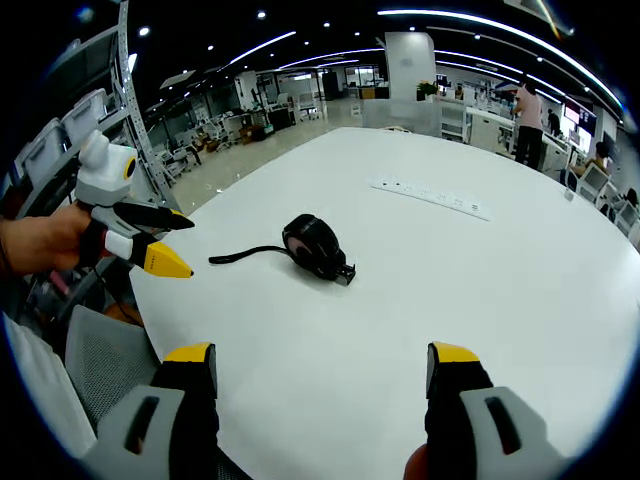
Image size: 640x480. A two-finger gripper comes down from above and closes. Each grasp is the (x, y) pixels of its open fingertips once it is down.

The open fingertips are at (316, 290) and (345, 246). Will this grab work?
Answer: No

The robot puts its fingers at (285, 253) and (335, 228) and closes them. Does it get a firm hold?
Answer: Yes

